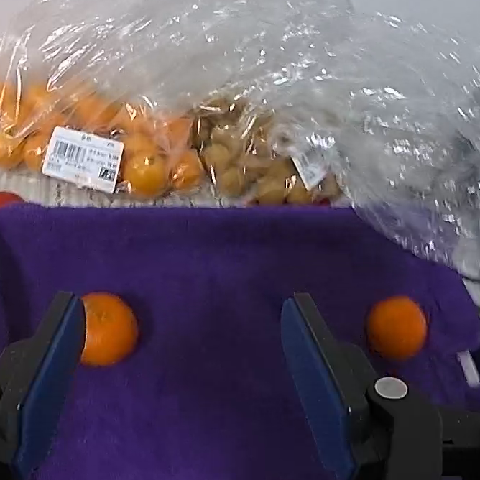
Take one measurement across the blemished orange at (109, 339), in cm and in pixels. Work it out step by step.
Real size ~ 3.9 cm
Endpoints: (109, 365), (110, 293)
Size in the image = sqrt((110 - 109)**2 + (365 - 293)**2) = 72 px
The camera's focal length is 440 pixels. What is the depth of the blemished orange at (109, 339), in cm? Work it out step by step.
Distance = focal length * real size / size in the image = 440 * 3.9 / 72 = 23.8 cm
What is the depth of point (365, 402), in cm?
7.0
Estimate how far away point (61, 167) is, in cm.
31.3
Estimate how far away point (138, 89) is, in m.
0.335
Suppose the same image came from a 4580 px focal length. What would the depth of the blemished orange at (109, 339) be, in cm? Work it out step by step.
Distance = focal length * real size / size in the image = 4580 * 3.9 / 72 = 248.1 cm
